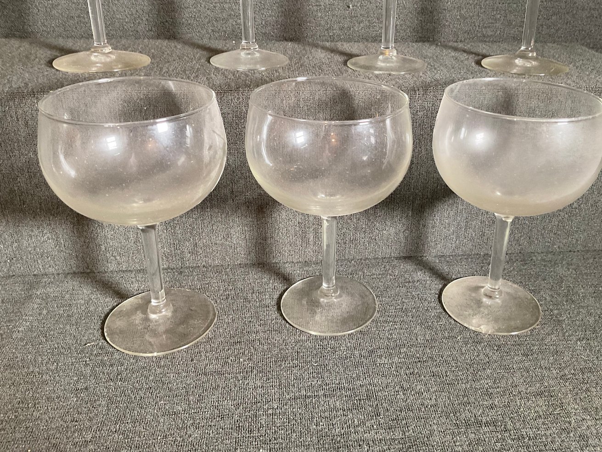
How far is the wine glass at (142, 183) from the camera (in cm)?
39.4
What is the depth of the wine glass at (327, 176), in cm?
42.2
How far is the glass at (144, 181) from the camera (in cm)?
39.4
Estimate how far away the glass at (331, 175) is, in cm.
42.2
